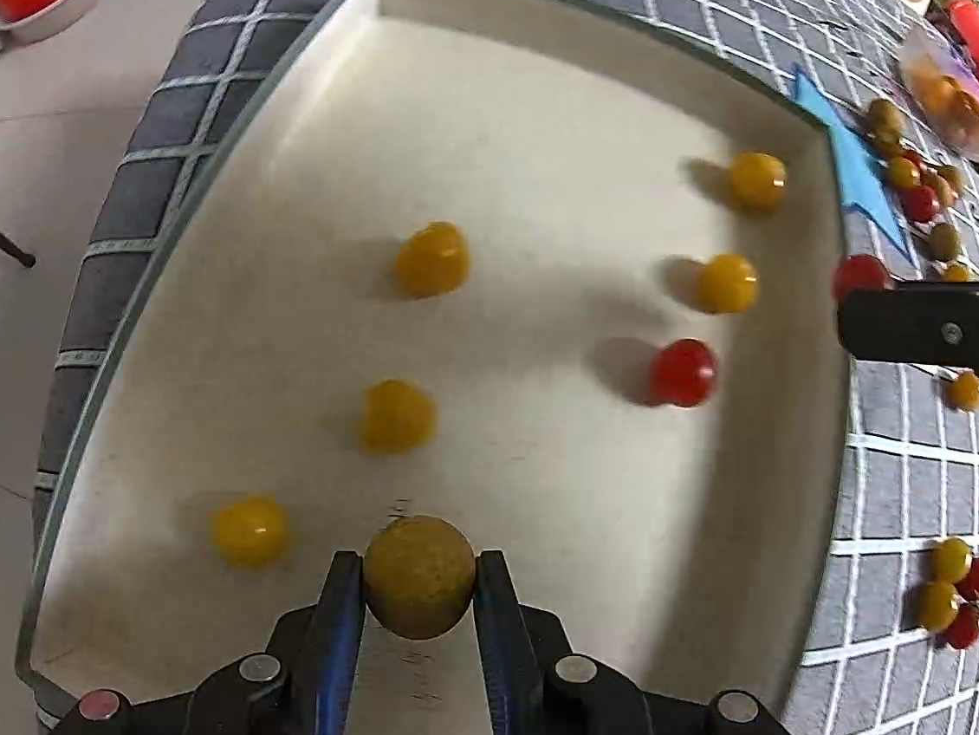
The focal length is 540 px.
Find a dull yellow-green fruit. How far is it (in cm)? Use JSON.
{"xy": [418, 573], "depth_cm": 10.8}
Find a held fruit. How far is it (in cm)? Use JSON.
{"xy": [248, 530], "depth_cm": 13.2}
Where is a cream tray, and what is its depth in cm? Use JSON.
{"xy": [327, 61], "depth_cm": 17.3}
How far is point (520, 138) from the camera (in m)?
0.178
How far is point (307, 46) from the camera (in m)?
0.152
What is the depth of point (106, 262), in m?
0.165
